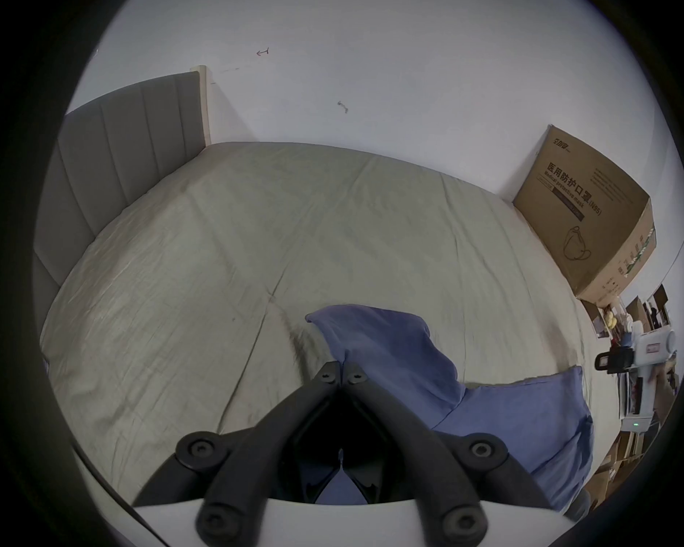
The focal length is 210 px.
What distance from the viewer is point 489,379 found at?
21.6 centimetres

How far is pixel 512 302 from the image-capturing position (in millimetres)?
317

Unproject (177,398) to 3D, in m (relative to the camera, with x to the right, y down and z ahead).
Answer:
(-0.180, 0.137, 0.150)

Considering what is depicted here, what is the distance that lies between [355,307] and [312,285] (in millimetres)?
65

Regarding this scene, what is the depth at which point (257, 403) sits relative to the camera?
17.2cm

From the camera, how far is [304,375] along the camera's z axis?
201 millimetres

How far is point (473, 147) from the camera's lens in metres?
0.647

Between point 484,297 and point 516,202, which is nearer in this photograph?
point 484,297

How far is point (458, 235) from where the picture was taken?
427 millimetres

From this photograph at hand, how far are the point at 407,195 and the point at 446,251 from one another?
0.212m

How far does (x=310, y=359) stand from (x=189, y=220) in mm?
355

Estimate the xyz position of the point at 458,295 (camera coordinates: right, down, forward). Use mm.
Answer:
(192, 36, 306)

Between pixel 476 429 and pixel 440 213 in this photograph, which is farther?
pixel 440 213

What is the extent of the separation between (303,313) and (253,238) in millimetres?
164

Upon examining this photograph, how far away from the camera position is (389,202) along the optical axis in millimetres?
461

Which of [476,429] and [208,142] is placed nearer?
[476,429]

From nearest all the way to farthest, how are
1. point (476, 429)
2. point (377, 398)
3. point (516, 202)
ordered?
point (377, 398) < point (476, 429) < point (516, 202)

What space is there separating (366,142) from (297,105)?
12.22 inches

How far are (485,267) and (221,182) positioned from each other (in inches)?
25.73

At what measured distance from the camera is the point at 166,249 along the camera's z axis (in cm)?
27.5

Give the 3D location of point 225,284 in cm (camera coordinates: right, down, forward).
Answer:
(-16.0, 1.5, 25.5)

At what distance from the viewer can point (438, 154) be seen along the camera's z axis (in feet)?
2.308

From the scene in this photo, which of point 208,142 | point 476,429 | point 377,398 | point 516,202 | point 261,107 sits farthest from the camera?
point 516,202
